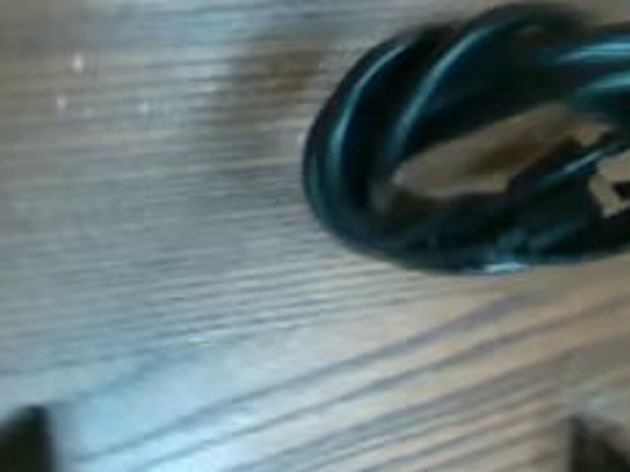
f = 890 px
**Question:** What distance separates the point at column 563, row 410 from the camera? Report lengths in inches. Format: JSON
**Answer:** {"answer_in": 11.1}

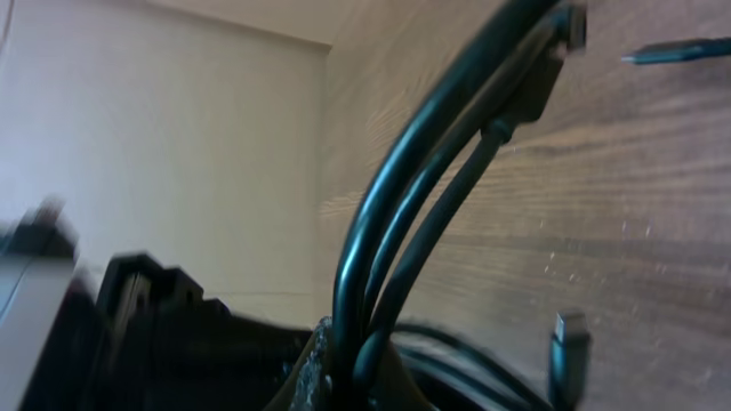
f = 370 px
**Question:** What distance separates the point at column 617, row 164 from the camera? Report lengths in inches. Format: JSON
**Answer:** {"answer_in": 8.4}

